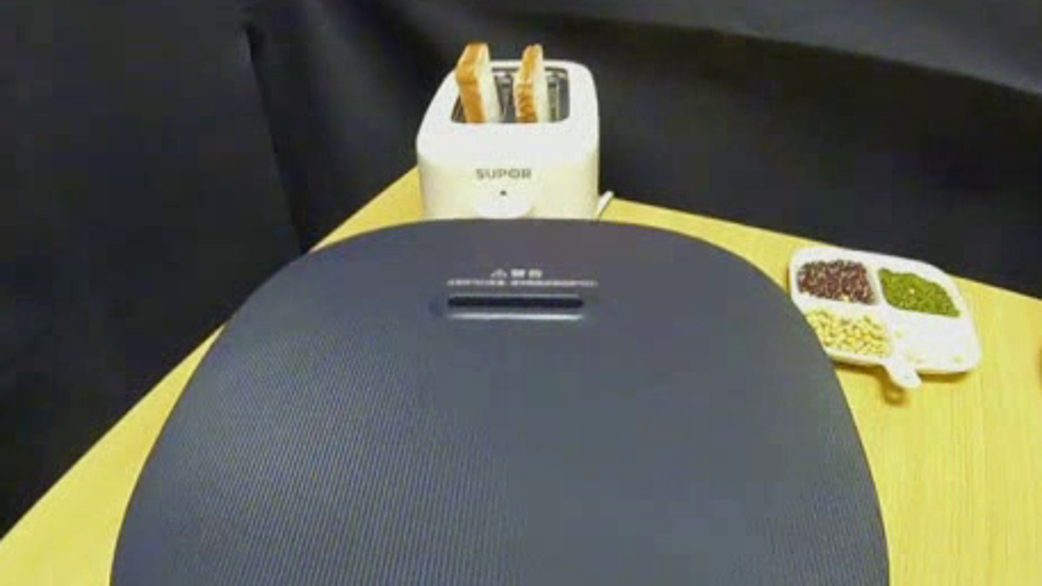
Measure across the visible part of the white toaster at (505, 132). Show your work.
Actual size ≈ 11.0 cm
Edge pixels: (417, 133), (597, 131)
Apparent size = √((597 − 417)² + (133 − 131)²) = 180 px
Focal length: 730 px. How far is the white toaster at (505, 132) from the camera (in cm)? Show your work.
Distance from the camera = focal length × actual size / apparent size = 730 × 11.0 / 180 = 44.6 cm
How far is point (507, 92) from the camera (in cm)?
49.9
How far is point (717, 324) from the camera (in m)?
0.232
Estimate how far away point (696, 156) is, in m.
0.688
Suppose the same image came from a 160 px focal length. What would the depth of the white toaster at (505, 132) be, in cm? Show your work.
Distance from the camera = focal length × actual size / apparent size = 160 × 11.0 / 180 = 9.8 cm
